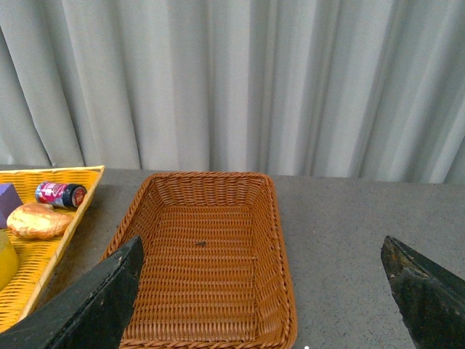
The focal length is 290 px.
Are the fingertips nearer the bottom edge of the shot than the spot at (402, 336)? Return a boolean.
False.
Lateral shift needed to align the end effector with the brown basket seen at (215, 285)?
Left by 0.033 m.
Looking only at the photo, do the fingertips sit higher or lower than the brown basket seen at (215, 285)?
Higher.
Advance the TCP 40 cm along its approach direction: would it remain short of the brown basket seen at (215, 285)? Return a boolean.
False
